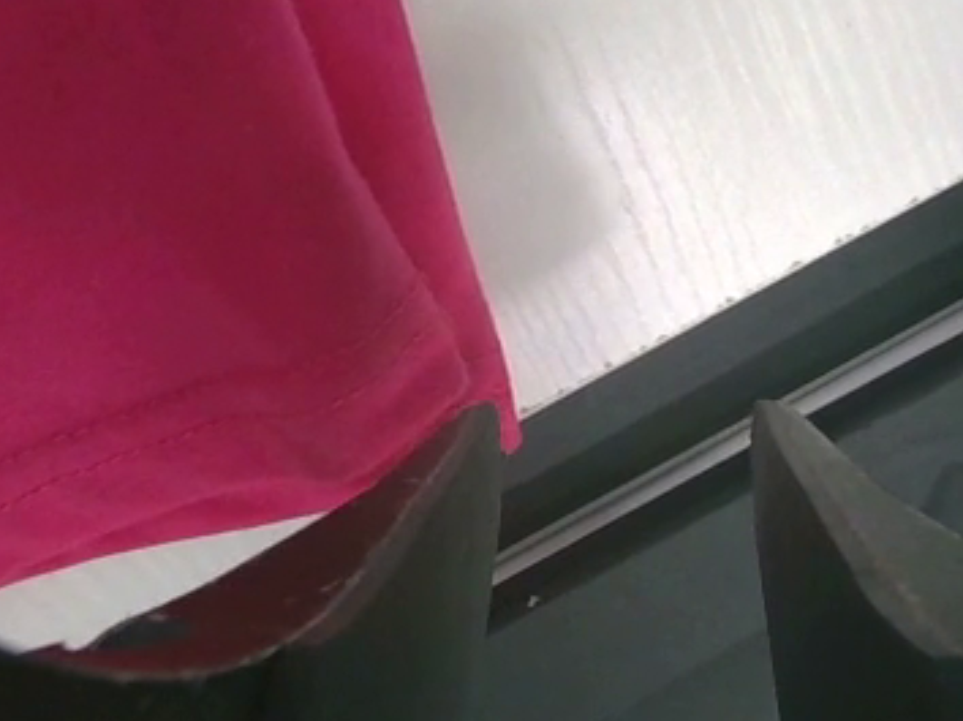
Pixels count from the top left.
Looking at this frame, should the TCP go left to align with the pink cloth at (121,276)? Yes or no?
Yes.
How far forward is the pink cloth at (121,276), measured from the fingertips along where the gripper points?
The pink cloth at (121,276) is 0.020 m ahead.
